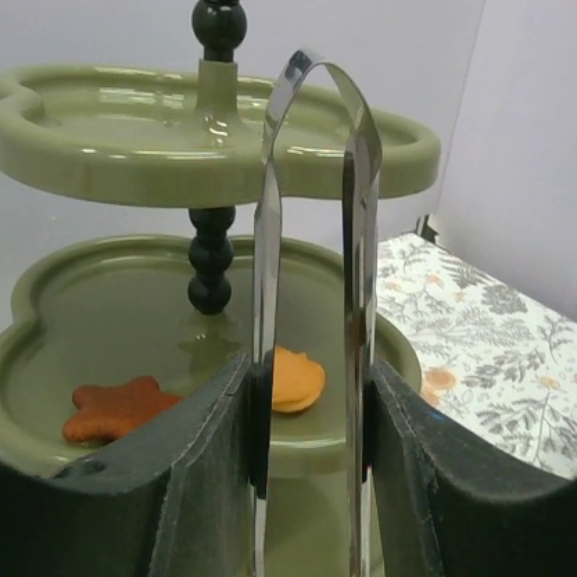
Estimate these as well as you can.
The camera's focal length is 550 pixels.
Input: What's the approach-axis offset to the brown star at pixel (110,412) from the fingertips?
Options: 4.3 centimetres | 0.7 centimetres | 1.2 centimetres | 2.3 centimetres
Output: 2.3 centimetres
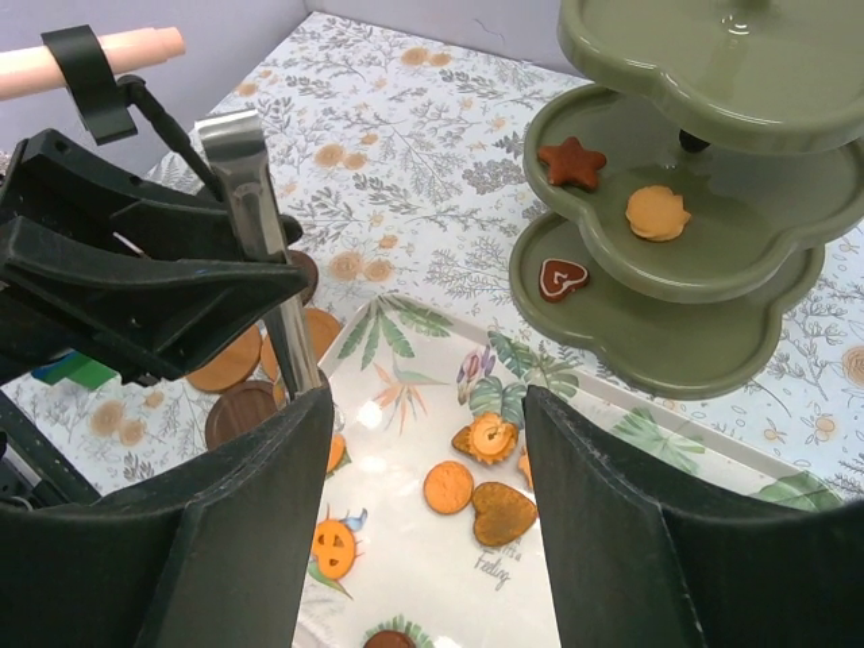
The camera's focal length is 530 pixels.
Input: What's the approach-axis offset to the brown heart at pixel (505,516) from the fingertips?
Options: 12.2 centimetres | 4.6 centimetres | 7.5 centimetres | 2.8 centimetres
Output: 7.5 centimetres
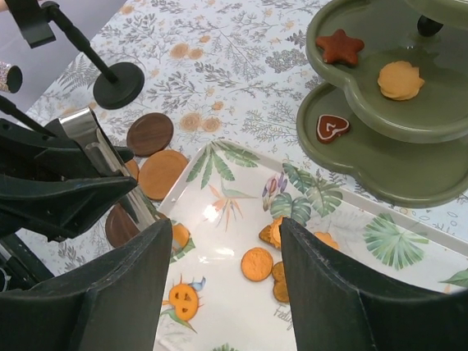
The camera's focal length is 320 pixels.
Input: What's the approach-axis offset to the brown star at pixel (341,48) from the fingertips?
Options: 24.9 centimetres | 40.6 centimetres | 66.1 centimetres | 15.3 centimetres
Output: 24.9 centimetres
